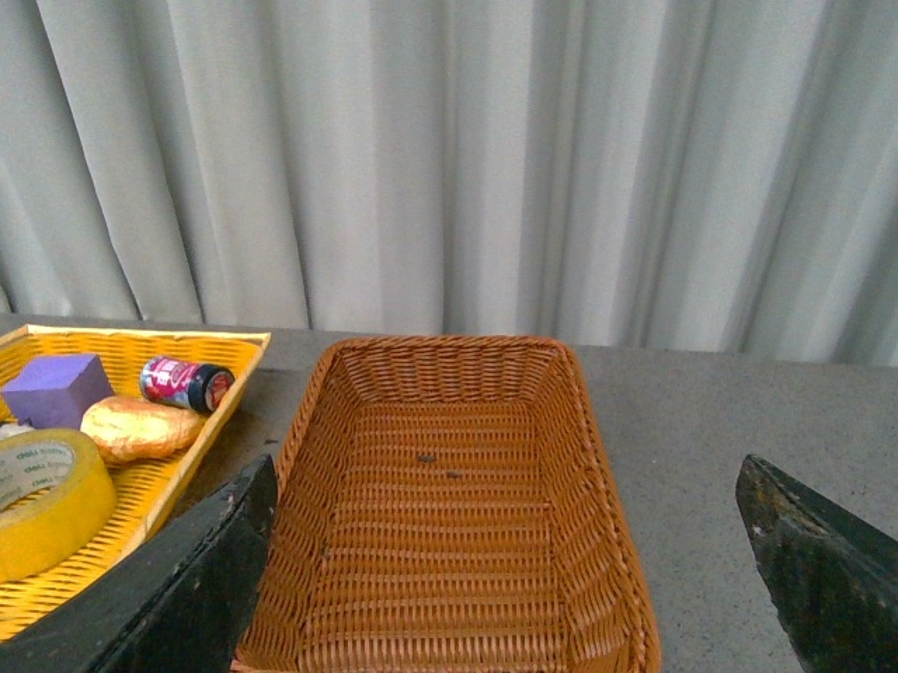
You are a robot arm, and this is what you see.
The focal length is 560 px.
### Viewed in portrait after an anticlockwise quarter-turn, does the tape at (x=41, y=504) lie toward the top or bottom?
bottom

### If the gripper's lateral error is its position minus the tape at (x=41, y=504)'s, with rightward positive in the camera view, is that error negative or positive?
positive

